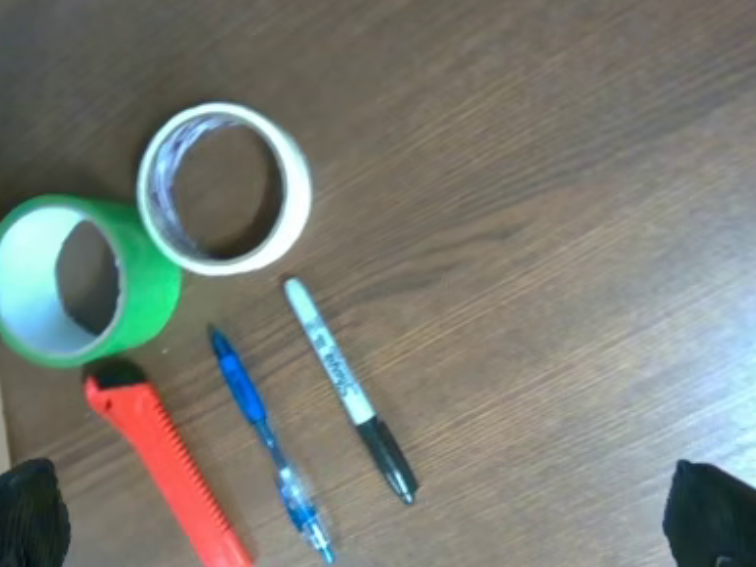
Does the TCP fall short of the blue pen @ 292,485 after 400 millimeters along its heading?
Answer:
No.
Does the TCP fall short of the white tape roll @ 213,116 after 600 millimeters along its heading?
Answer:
No.
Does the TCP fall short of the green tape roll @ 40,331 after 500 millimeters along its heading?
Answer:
No.
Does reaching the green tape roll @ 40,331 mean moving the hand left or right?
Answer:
left
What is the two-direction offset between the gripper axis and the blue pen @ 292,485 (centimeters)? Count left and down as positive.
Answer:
[+4.6, +19.1]
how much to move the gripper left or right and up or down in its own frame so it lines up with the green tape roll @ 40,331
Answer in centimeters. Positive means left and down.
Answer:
[+18.5, +11.0]
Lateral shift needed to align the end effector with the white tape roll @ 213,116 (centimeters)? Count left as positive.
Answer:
+8.6
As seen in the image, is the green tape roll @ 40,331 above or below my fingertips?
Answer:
Above.
